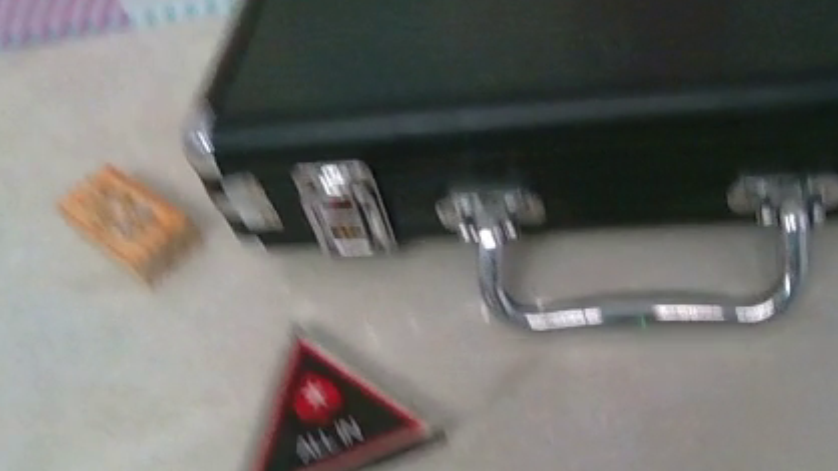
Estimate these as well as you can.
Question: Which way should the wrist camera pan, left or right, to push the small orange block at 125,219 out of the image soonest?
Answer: right

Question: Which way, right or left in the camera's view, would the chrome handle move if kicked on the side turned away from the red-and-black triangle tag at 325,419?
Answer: left

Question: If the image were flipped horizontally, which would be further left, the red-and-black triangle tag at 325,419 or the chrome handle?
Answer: the chrome handle

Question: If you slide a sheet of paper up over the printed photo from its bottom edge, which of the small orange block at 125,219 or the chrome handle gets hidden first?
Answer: the chrome handle

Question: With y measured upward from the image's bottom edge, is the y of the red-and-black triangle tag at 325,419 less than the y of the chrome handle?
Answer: yes

